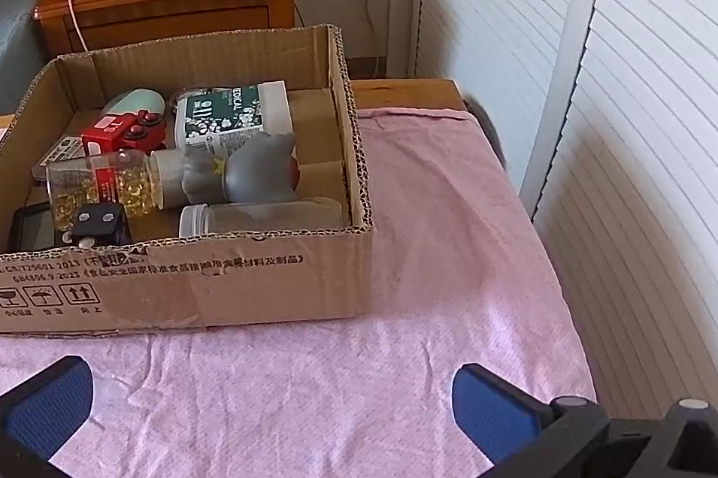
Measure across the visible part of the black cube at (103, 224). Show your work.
Real span ≈ 3.3 cm
Endpoints: (72, 224), (128, 224)
Span in pixels = 128 - 72 = 56 px
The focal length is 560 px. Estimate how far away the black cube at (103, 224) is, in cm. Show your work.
Depth = focal length * real span / span in pixels = 560 * 3.3 / 56 = 33.0 cm
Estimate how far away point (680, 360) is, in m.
0.41
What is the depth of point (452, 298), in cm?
33.5
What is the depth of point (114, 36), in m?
0.94
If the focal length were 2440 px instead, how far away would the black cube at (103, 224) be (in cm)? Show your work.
Depth = focal length * real span / span in pixels = 2440 * 3.3 / 56 = 143.8 cm
